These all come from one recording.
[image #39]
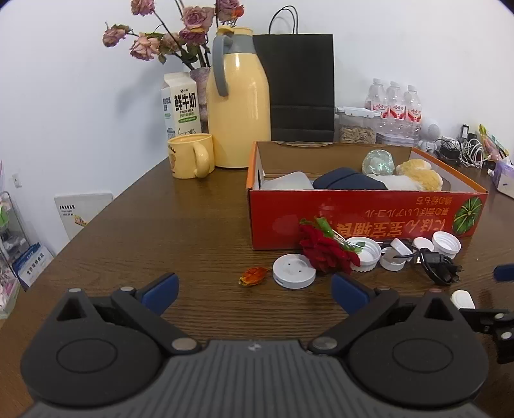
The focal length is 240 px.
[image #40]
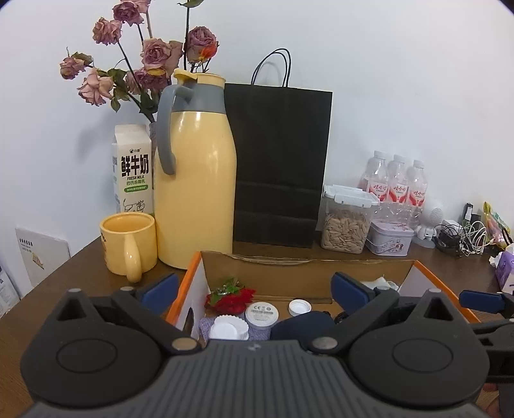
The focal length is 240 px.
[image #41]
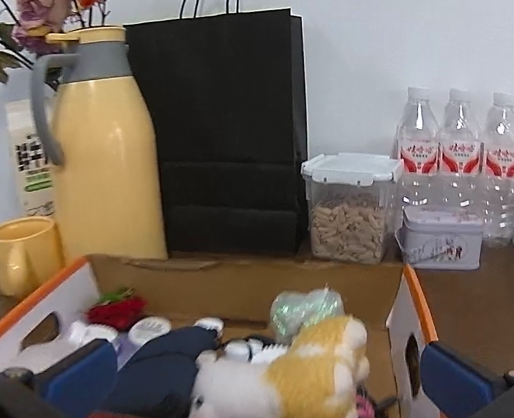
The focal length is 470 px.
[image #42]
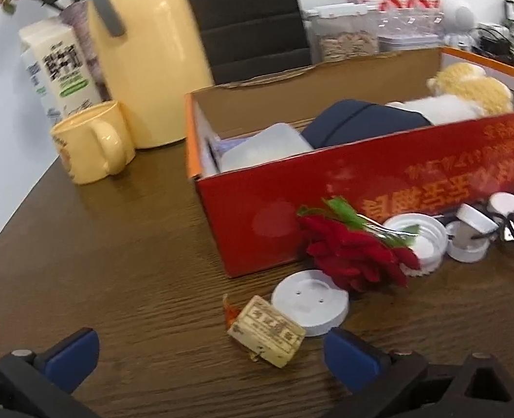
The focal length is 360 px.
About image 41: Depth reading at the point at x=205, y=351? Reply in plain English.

Its depth is about 35 centimeters.

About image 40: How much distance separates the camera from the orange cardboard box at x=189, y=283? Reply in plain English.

I'd estimate 24 centimeters.

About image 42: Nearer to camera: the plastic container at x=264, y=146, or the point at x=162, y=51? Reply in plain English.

Going with the plastic container at x=264, y=146.

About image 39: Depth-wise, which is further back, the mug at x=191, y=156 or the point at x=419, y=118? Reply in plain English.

It's the point at x=419, y=118.

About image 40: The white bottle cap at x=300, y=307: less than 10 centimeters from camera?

no

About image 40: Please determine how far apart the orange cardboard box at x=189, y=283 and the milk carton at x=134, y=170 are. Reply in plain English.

approx 30 centimeters

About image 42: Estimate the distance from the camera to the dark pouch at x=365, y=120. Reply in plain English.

Estimated at 27 centimeters.

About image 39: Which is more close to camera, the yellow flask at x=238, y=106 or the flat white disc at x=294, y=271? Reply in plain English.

The flat white disc.

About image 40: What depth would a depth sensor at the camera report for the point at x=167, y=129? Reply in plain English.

Maybe 28 centimeters.

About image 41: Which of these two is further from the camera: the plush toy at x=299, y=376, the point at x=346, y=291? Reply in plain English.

The point at x=346, y=291 is the farther one.

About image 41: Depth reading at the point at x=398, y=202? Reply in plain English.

It's about 62 centimeters away.

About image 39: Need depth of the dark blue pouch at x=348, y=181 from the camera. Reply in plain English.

Approximately 30 centimeters.

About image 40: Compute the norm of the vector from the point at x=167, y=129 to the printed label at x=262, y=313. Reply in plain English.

26 centimeters or so.

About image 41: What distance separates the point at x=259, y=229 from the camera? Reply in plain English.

Looks like 64 centimeters.

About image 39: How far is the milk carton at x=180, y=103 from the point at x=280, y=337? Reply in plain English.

The distance is about 55 centimeters.

